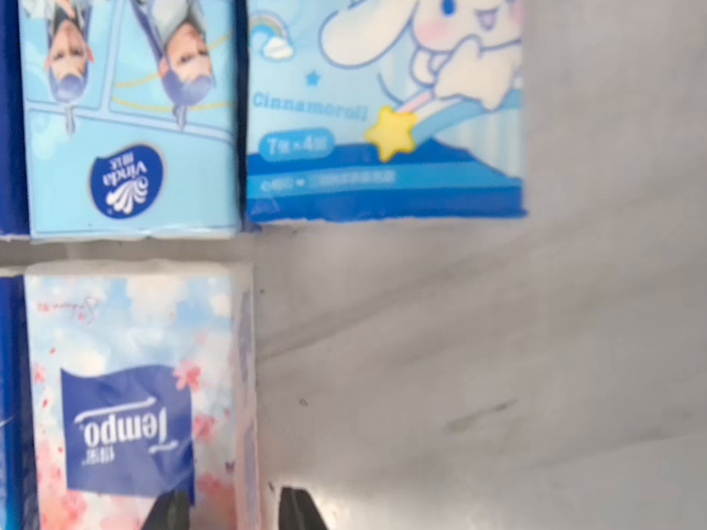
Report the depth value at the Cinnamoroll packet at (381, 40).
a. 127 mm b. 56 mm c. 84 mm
c

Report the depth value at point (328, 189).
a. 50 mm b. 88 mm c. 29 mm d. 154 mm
b

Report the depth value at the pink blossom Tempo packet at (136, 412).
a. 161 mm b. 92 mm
b

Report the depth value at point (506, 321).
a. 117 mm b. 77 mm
a

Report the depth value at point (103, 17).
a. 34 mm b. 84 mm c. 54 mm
b

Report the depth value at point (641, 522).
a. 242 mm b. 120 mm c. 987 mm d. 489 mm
b

